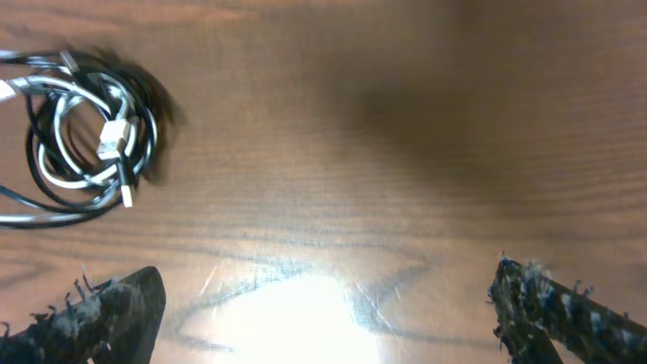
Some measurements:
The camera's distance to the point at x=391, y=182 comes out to 22.1 cm.
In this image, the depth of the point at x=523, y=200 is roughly 21.1 cm.
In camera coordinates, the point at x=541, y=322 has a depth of 7.4 cm.
